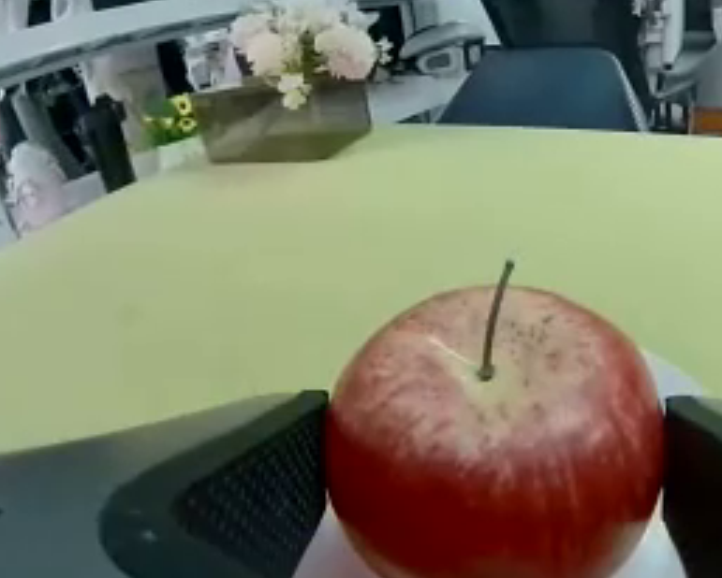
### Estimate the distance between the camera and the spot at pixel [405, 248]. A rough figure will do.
285 mm.

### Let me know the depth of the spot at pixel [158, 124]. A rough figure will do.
895 mm.

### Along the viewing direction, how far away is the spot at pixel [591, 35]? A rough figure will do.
812 mm.

